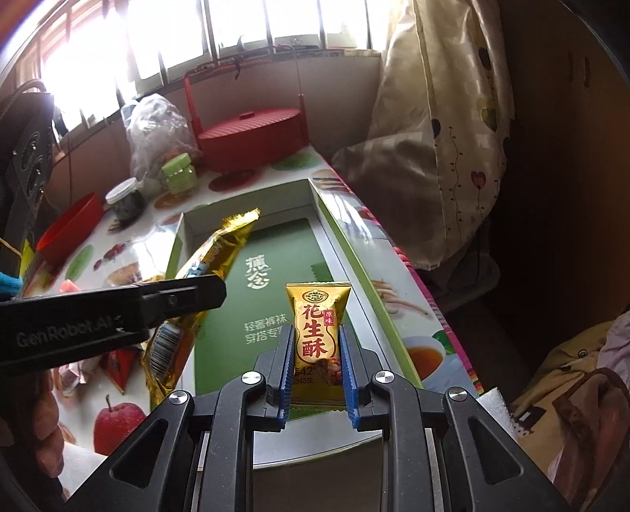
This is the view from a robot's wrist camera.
> what is distance of point 475,168 to the camera
Report lengths in inches. No need to be exact. Answer in a sentence.
The depth of point 475,168 is 16 in.
> Estimate how far from the lens point 343,398 is. Report lengths in inches. No need to be exact. Answer in a sentence.
In this image, the depth of point 343,398 is roughly 4 in.
> what depth is point 289,236 at
Report lengths in inches. No need to be exact. Answer in a sentence.
Measured from the camera, point 289,236 is 9 in away.
> Please tell me the depth of point 478,235 as seen from the camera. Report lengths in inches. No need to be exact. Answer in a sentence.
Point 478,235 lies at roughly 21 in from the camera.
